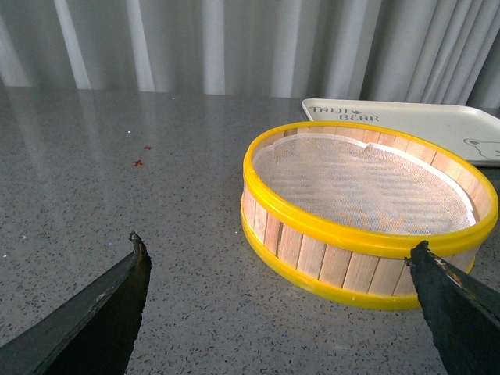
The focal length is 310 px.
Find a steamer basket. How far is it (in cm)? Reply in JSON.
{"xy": [348, 265], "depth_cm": 21.4}
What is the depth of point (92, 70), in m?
0.680
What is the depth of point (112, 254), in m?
0.266
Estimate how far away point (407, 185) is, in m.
0.332
